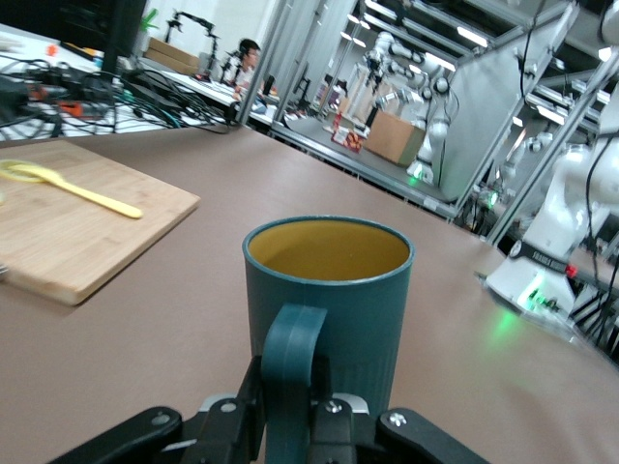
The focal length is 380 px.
the spot at (163, 120) depth:
107.6 cm.
camera range to the spot at (104, 230):
42.3 cm.
distance between the spot at (384, 215) and the spot at (271, 338):
111.3 cm.
sensor-to-spot at (271, 338) distance:
13.0 cm.
the spot at (15, 150) distance from the spot at (454, 255):
105.2 cm.
viewer distance to the spot at (565, 199):
86.7 cm.
distance between the spot at (565, 199) and the spot at (104, 230):
94.1 cm.
